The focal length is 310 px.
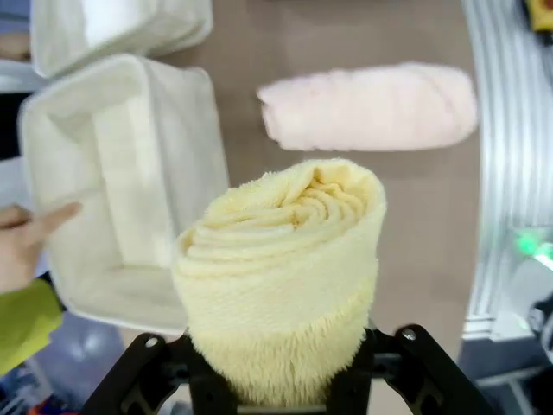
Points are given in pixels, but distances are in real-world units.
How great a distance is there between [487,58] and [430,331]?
0.442 meters

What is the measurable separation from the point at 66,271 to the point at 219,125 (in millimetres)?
287

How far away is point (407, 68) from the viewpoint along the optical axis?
0.868 feet

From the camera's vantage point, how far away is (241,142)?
375mm

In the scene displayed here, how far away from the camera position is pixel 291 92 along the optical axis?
0.282 m

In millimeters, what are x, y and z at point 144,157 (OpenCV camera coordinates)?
(-184, -77, 409)

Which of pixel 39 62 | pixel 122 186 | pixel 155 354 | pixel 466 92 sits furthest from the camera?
pixel 122 186

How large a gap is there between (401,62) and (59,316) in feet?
6.627

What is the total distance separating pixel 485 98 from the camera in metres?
0.408

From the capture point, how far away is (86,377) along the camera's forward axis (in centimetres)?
201.6

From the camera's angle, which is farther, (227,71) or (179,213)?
(227,71)

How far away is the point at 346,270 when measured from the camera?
3.64 inches

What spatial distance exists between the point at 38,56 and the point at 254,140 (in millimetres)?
322

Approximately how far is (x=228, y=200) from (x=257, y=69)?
294mm

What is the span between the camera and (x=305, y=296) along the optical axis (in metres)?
0.087

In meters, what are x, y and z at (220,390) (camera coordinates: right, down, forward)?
(-0.017, 0.055, 0.085)

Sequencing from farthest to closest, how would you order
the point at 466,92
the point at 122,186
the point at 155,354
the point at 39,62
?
the point at 122,186, the point at 39,62, the point at 466,92, the point at 155,354

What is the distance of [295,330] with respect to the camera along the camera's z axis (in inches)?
3.46

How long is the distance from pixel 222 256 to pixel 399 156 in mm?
302

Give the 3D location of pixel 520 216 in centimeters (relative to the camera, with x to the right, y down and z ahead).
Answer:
(43.3, 0.7, 43.4)

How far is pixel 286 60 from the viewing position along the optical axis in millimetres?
336

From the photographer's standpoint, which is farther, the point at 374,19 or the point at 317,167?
the point at 374,19
